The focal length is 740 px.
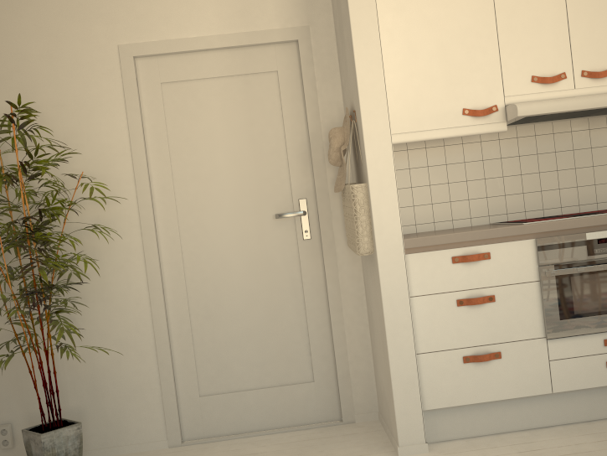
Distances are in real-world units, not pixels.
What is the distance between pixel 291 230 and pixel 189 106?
2.66 feet

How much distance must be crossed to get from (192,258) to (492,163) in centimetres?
162

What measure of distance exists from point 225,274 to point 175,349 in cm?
46

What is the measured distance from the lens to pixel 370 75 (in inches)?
125

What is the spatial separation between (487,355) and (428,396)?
1.04ft

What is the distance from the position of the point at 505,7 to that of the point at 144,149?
1871 millimetres

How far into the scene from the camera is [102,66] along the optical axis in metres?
3.73

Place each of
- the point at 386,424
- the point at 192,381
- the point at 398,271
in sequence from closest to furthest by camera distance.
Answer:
1. the point at 398,271
2. the point at 386,424
3. the point at 192,381

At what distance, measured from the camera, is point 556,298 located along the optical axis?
3.25 meters

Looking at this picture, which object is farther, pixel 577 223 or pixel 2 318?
pixel 2 318

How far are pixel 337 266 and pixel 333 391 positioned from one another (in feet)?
2.11

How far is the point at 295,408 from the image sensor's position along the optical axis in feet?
12.5

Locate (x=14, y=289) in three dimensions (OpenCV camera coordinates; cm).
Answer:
(-143, 31, 372)

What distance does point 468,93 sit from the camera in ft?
11.4

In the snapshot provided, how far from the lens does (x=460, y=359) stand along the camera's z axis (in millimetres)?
3248

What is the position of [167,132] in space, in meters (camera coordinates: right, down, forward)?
(-0.68, -0.48, 3.78)

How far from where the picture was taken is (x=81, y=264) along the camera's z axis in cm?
374

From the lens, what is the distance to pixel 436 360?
3245 millimetres

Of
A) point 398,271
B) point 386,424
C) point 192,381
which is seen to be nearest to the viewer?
point 398,271

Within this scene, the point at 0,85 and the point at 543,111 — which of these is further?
the point at 0,85

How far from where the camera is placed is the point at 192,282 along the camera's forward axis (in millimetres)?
3794

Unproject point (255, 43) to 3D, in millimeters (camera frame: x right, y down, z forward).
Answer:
(-239, -926, 3753)
